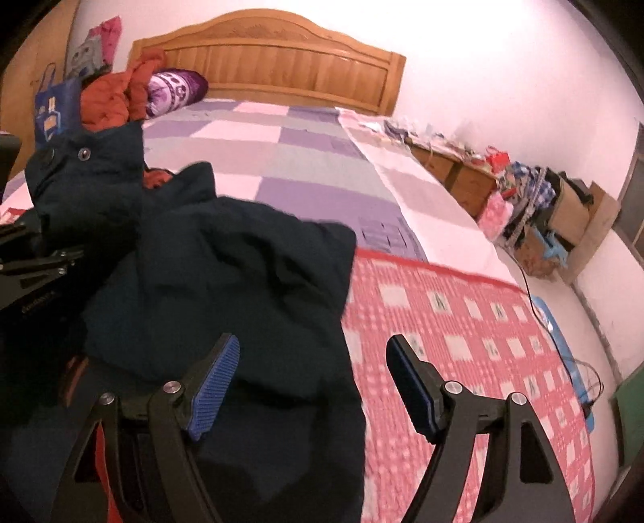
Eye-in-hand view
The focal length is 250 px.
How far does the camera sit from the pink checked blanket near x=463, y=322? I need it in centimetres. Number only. 32.3
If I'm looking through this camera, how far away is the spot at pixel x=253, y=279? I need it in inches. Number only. 8.7
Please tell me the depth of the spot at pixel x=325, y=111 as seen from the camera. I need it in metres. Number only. 1.390
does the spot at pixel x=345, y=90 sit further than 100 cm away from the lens Yes.
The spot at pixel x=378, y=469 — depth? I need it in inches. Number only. 6.2
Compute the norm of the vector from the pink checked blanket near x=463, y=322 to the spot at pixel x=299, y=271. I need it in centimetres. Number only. 26.7
